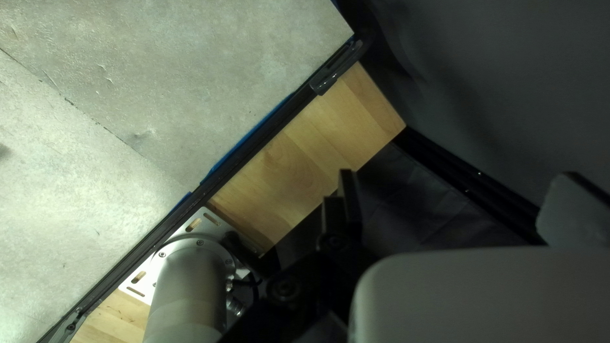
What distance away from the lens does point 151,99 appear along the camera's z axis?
416 mm

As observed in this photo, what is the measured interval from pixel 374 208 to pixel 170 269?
1.472 feet

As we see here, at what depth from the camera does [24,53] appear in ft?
1.210

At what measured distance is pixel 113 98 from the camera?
1.332 feet

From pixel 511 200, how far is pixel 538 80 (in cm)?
26.6

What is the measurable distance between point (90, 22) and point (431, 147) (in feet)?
2.063

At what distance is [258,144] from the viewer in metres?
0.452

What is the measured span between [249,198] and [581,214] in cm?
42.0

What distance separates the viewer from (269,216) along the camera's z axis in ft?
1.717

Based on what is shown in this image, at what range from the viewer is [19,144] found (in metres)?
0.405

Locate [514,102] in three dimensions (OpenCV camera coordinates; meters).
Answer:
(0.238, -0.079, 0.385)

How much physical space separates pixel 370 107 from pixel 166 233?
1.122ft

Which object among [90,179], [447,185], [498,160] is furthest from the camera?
[447,185]

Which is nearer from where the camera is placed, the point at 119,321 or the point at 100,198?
the point at 100,198

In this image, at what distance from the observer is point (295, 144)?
48.5 centimetres

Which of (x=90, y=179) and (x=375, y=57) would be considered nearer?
(x=90, y=179)

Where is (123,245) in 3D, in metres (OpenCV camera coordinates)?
(-0.260, 0.105, 0.487)

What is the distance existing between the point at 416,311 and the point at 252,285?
0.488 m

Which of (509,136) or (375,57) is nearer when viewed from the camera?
(509,136)

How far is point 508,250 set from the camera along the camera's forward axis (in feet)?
0.268

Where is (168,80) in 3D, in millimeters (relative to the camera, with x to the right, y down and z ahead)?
(-165, -112, 412)

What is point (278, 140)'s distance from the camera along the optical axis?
1.563 feet

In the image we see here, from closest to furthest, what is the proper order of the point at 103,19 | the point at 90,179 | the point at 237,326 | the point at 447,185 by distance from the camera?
the point at 237,326
the point at 103,19
the point at 90,179
the point at 447,185
